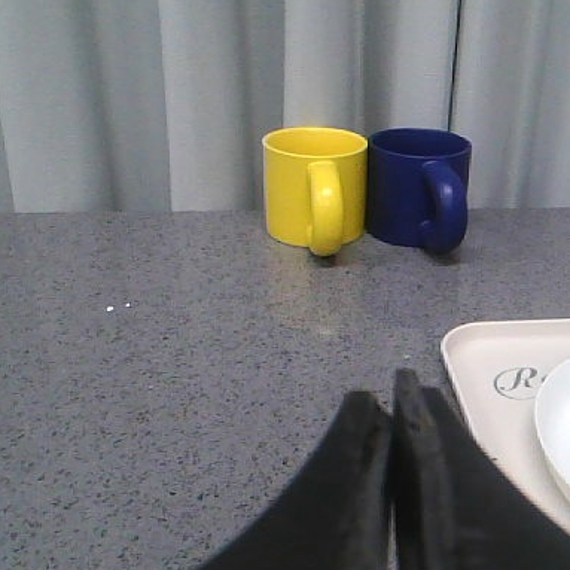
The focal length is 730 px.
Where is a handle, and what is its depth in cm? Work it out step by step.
Location: (442, 231)
Edge pixels: (443, 161), (443, 252)
Size in pixels = 252 - 161 = 91 px
Physical size ≈ 7.4 cm
Distance from the camera = focal length × physical size / size in pixels = 730 × 7.4 / 91 = 59.4 cm
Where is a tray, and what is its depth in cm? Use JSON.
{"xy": [499, 363], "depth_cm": 46.7}
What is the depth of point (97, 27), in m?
0.625
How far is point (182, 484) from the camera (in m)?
0.357
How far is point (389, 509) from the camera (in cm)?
10.5
